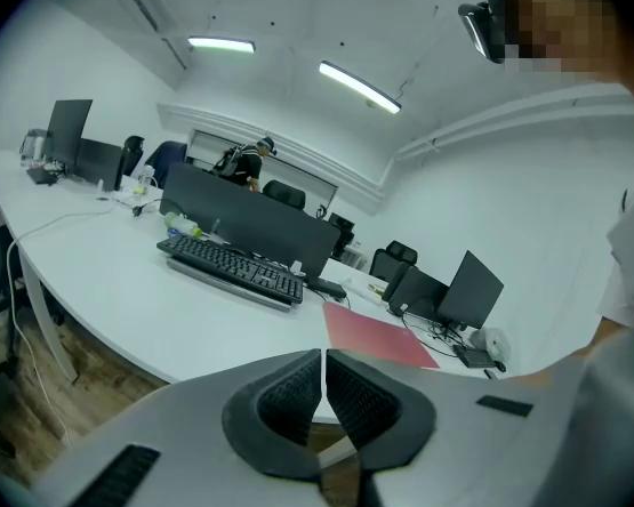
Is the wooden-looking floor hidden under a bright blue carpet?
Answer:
No, the wooden-looking floor is bare where it can be seen, with no blue carpet on it.
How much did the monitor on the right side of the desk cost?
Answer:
The photo can't tell us what that monitor cost.
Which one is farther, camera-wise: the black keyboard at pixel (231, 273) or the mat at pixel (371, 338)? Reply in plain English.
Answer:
The mat, it's more distant.
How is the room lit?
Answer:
It is lit by bright white strip lights on the ceiling.
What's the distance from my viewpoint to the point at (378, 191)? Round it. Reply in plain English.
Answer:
Maybe 338 cm.
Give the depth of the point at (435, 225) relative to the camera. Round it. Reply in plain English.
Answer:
Estimated at 198 cm.
